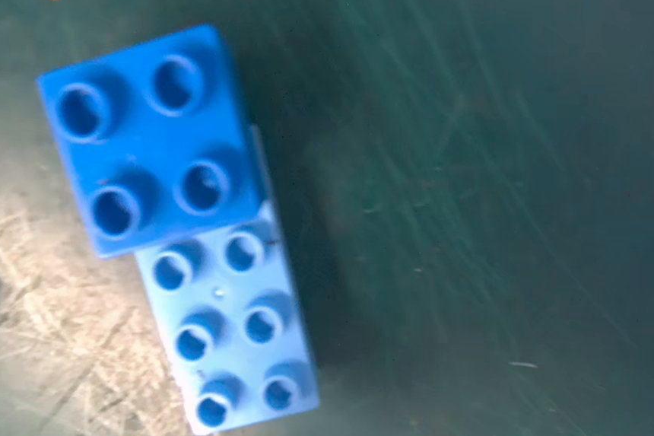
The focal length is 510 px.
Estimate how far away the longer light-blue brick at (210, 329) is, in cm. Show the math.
Real size ≈ 3.2 cm
Opposite edges: (163, 344), (297, 303)
Apparent size = √((297 - 163)² + (344 - 303)²) = 140 px
Distance = focal length · real size / apparent size = 510 · 3.2 / 140 = 11.7 cm
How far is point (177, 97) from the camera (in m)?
0.089
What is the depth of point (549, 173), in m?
0.129
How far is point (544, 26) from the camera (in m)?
0.121
